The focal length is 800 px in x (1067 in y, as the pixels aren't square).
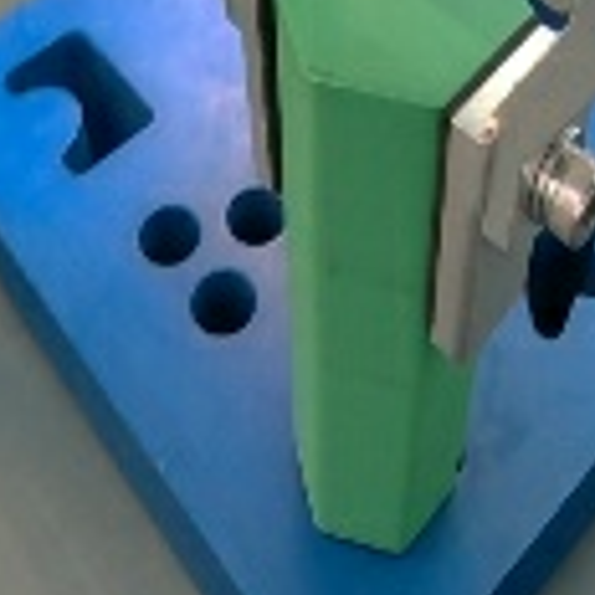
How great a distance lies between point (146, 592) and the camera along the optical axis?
9.35 inches

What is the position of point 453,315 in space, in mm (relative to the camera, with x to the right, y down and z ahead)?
(26, 2, 132)

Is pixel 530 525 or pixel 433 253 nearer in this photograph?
pixel 433 253

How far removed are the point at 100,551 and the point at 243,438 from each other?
70 mm

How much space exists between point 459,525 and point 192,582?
8.6 centimetres

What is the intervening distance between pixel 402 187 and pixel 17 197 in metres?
0.161

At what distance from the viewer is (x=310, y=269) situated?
0.464ft

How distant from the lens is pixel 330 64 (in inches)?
4.76

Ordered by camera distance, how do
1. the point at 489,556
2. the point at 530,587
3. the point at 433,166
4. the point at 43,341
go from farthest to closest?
the point at 43,341, the point at 530,587, the point at 489,556, the point at 433,166

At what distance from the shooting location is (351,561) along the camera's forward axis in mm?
187

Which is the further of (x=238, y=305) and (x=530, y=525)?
(x=238, y=305)

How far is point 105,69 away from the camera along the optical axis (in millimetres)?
286

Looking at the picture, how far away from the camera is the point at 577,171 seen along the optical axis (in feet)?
0.362

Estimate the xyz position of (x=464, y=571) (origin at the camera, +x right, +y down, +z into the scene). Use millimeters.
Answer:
(40, 49, 185)

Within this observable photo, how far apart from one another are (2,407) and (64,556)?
0.167 feet

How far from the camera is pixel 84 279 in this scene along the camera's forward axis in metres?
0.233

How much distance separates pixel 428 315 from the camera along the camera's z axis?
14.0 centimetres

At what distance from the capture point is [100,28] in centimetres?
28.9

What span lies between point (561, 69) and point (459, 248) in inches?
1.05

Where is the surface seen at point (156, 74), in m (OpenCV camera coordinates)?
(-0.047, -0.056, 0.276)

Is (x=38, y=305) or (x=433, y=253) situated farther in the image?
(x=38, y=305)

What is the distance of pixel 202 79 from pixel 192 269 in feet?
0.207

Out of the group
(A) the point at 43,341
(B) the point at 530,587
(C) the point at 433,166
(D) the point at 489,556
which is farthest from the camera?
(A) the point at 43,341
